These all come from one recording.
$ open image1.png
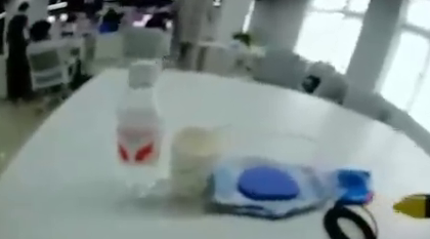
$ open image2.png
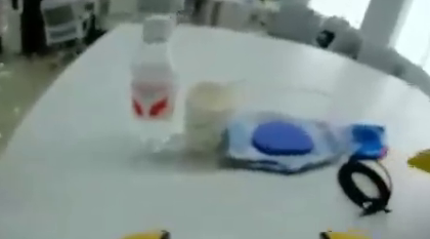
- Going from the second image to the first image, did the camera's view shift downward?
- no
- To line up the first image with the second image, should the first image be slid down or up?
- up
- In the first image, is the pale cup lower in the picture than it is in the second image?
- yes
